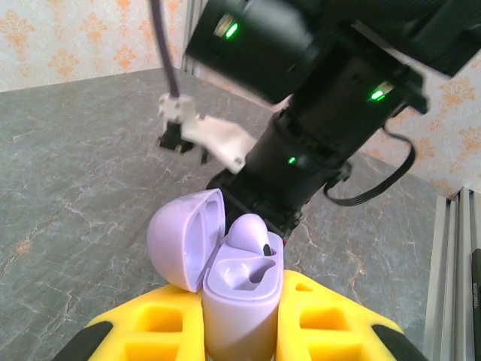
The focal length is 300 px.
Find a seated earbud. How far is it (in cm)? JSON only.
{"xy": [248, 233], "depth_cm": 9.0}
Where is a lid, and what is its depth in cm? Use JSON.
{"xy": [186, 229], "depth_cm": 7.0}
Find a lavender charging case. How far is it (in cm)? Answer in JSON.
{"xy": [248, 310], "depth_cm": 6.6}
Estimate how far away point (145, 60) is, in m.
0.734
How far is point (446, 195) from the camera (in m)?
0.613
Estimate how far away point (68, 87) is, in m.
0.574
